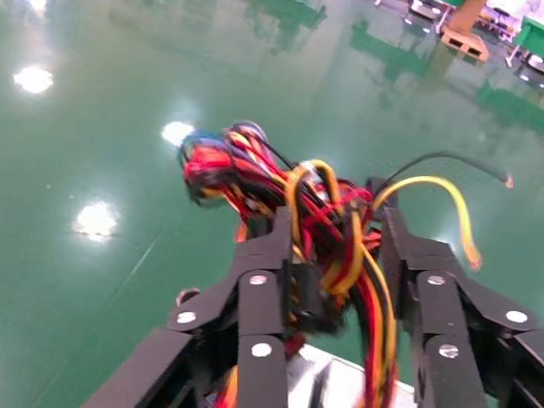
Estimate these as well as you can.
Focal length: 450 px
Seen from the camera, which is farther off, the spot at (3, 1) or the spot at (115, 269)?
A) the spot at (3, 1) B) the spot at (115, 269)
A
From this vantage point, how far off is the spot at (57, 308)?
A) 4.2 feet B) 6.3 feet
A
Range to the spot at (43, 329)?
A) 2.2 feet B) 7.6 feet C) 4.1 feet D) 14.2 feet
C
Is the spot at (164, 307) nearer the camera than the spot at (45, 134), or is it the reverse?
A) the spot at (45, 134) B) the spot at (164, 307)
B
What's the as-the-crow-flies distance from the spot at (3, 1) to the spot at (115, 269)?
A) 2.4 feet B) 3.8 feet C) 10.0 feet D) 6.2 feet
D
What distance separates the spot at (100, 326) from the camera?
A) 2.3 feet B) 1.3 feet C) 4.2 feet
C
